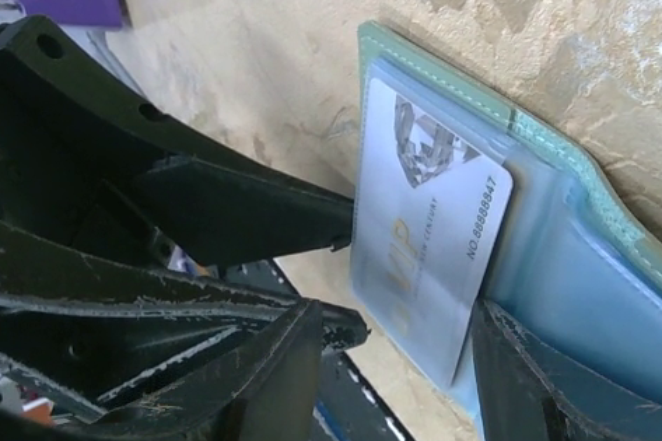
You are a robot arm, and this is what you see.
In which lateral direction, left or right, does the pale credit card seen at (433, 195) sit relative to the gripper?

Right

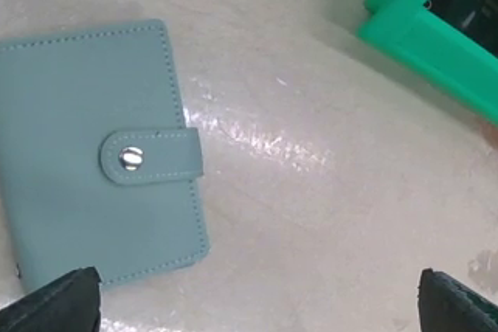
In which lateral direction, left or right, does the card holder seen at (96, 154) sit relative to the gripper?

Left

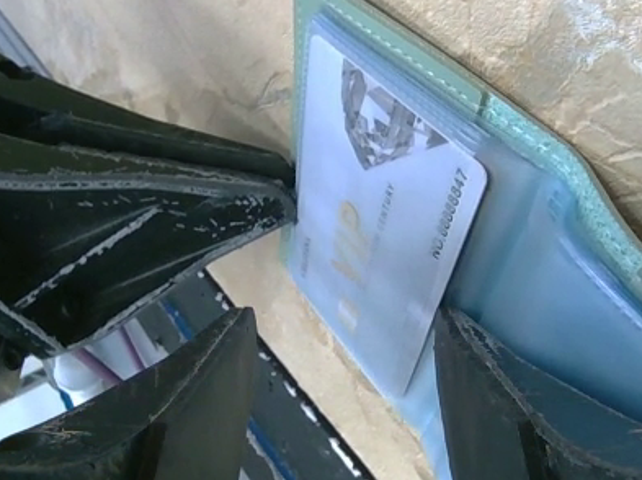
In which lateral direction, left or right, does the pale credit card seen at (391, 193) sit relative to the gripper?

Right

